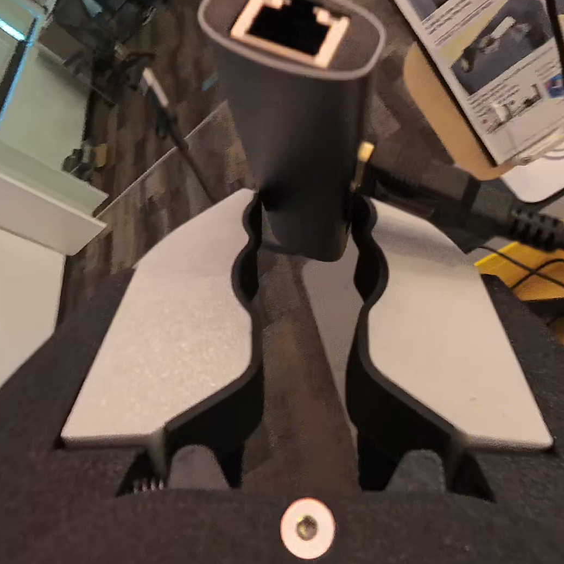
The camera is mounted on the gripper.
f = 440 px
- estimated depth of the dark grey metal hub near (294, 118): 77 mm
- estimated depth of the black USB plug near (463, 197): 113 mm
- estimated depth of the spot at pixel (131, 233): 3098 mm
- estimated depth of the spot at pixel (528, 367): 73 mm
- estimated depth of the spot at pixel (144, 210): 3106 mm
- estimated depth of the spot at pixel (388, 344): 78 mm
